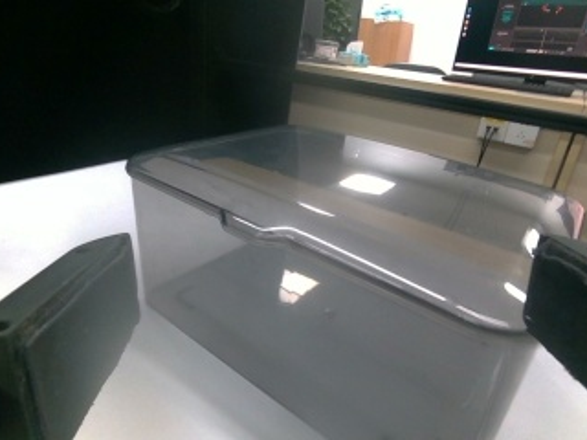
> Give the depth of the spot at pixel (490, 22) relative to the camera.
1531 mm
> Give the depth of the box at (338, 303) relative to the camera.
163 mm
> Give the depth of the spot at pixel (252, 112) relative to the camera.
1431 mm
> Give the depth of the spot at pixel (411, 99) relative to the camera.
1084 mm
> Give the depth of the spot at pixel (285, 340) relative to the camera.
192 mm
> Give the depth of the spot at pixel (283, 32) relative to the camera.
1257 mm
